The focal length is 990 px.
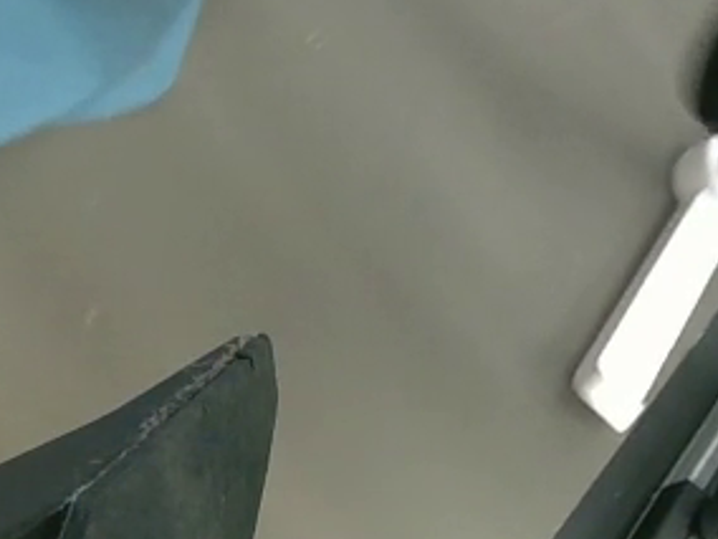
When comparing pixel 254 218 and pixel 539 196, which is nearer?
pixel 254 218

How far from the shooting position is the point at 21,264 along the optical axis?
1.209 feet

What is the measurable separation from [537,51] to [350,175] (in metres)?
0.155

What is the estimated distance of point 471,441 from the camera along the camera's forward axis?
0.431 m

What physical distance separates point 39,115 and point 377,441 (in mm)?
181

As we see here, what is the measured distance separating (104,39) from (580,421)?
267 millimetres

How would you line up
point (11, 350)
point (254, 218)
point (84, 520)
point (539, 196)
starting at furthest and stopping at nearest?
point (539, 196) → point (254, 218) → point (11, 350) → point (84, 520)

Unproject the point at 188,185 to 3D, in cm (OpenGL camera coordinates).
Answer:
(-6.7, 3.4, -40.9)

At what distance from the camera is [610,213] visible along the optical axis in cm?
51.9

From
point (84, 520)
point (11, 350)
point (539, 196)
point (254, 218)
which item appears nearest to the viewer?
point (84, 520)

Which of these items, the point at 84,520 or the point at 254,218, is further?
the point at 254,218

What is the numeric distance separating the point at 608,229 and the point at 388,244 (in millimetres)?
138

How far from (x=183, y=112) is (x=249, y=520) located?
30.1 cm

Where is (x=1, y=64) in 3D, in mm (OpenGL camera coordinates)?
(-127, 74, -371)

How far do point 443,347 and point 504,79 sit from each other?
0.519 ft

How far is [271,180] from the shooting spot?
428 millimetres

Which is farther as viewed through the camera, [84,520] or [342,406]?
[342,406]

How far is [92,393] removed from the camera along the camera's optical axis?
36.5cm

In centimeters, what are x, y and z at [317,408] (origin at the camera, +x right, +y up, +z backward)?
(-1.5, -5.5, -40.3)

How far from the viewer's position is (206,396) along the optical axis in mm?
122

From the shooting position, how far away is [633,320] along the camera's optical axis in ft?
1.558

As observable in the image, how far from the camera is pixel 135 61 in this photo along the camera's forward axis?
0.398 metres

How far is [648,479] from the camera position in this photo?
480mm
